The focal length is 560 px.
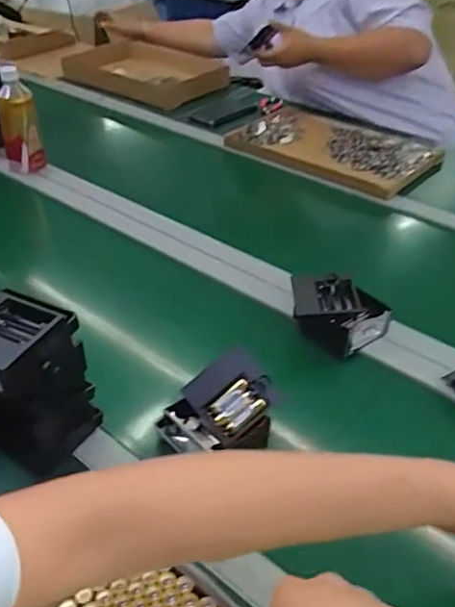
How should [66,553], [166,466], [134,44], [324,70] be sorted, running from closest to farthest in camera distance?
[66,553] < [166,466] < [324,70] < [134,44]

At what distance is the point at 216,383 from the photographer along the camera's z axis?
584mm

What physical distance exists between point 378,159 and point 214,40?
0.826 m

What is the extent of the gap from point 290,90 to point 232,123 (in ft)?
0.593

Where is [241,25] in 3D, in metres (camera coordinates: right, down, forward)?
(0.037, -0.768, 1.637)

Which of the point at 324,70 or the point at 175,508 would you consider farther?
the point at 324,70

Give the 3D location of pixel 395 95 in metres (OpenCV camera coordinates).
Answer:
(0.381, -0.468, 1.346)

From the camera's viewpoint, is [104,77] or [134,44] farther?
[134,44]

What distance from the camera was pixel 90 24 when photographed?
90.26 inches

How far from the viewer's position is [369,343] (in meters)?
0.740

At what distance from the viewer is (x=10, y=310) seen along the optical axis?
525 mm

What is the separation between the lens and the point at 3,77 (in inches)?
42.16

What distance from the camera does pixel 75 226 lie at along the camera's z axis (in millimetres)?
1119

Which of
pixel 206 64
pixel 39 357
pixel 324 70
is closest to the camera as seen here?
pixel 39 357

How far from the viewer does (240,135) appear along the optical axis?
1.224 meters

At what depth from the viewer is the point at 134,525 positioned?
342 millimetres

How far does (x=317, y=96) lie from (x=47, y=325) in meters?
1.098

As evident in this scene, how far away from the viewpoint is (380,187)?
1075 mm

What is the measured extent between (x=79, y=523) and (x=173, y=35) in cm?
171.8

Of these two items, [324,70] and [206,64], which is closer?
[324,70]

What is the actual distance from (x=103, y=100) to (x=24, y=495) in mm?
1352

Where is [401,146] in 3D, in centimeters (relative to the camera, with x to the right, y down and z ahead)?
(36.3, -32.5, 123.1)

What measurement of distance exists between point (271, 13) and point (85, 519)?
154.4 centimetres
